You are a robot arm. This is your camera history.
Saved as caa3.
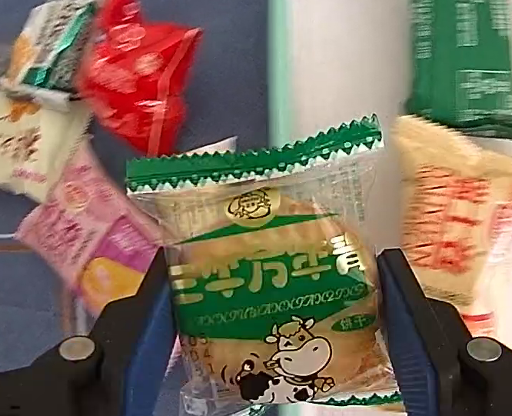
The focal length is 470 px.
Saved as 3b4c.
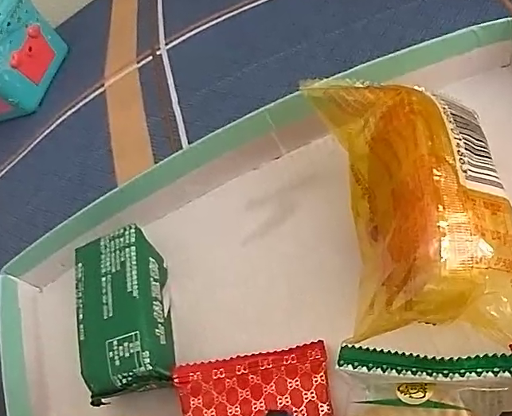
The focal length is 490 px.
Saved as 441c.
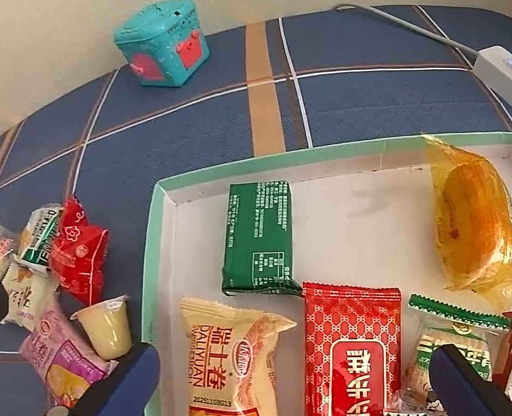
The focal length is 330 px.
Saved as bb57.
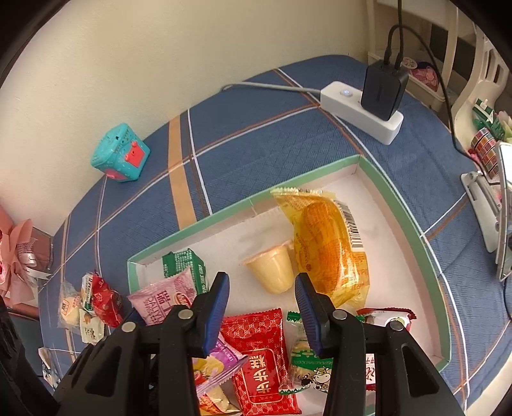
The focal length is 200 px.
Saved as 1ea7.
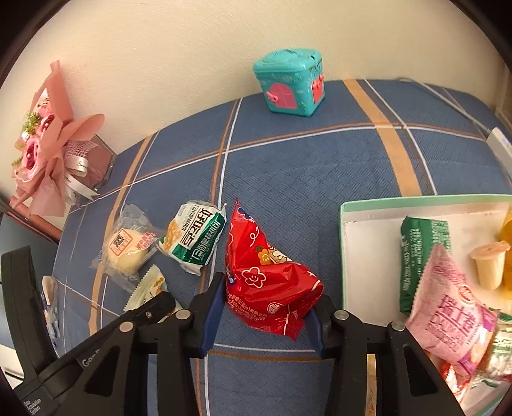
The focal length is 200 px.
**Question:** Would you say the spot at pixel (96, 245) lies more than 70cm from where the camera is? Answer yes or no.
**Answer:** no

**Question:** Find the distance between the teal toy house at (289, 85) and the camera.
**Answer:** It's 19.4cm away.

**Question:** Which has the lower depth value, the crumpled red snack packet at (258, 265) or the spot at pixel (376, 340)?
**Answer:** It's the spot at pixel (376, 340).

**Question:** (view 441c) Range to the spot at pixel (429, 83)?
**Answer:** Roughly 26.7cm from the viewpoint.

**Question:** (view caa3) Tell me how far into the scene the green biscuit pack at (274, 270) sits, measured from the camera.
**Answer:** I'd say 10.6cm.

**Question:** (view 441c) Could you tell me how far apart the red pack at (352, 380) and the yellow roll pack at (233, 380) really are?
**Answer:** Estimated: 6.3cm.

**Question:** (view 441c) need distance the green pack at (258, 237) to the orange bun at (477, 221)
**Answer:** I'd say 12.8cm.

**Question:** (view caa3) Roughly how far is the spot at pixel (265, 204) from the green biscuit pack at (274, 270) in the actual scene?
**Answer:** About 1.5cm apart.

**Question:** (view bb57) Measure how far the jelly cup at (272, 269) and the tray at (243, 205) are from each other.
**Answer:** I get 6.9cm.

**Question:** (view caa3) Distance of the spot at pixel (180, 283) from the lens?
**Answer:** Approximately 10.8cm.

